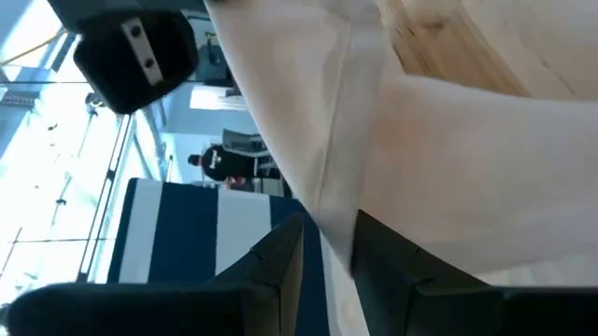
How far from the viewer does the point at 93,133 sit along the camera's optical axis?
374.3 centimetres

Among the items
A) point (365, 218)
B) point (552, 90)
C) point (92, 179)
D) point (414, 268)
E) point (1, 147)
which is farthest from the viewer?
point (92, 179)

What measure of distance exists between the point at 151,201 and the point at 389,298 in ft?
1.103

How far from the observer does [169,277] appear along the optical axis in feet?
1.018

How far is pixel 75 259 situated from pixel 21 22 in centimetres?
247.5

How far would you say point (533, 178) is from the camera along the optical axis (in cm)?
14.4

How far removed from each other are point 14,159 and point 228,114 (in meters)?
2.371

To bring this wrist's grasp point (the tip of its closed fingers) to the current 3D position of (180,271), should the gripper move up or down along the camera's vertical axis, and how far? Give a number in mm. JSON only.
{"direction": "down", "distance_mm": 87}

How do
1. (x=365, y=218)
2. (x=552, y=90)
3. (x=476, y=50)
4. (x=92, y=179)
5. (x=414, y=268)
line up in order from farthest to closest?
1. (x=92, y=179)
2. (x=476, y=50)
3. (x=552, y=90)
4. (x=365, y=218)
5. (x=414, y=268)

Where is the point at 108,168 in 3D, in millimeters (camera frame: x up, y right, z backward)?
(30, -2359, -3675)

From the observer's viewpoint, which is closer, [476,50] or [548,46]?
[548,46]

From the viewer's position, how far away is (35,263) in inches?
118.13

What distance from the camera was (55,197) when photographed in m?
3.270

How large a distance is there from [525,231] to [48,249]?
409.4cm

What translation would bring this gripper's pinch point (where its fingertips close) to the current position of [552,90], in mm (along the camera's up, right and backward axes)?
(58, 111, -34)

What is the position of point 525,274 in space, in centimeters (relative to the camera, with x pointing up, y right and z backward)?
(-5.0, 10.8, -14.4)

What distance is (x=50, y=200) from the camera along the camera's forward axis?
10.603 ft

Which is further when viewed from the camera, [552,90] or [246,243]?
[246,243]

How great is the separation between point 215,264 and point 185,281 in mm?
35

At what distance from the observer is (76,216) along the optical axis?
132.03 inches

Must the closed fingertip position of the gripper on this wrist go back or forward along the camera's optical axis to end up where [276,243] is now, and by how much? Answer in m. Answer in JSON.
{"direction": "back", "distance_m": 0.034}

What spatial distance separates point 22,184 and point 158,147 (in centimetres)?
142.3

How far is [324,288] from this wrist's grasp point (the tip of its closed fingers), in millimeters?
287

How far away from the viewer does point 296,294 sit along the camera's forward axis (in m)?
0.085

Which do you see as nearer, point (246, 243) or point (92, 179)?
point (246, 243)

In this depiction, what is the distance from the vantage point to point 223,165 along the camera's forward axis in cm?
349.5

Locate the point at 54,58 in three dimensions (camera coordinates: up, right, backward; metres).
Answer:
(1.310, -2.868, -3.474)
